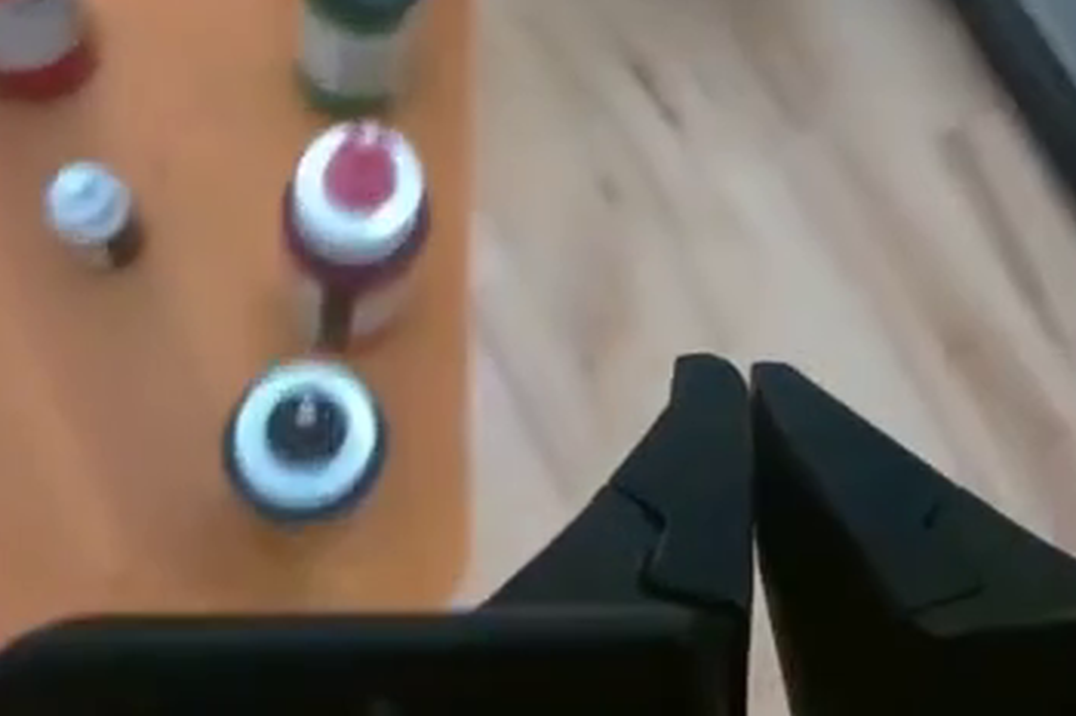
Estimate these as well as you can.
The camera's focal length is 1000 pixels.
(1) To push the tiny dark food coloring bottle at (302,431) off the farther of the photo's left and right edges, which side of it do I poke, left or right?
Solution: left
(2) I want a half-size crop that excludes the tiny dark food coloring bottle at (302,431). Which half do I discard, left or right?
Solution: left
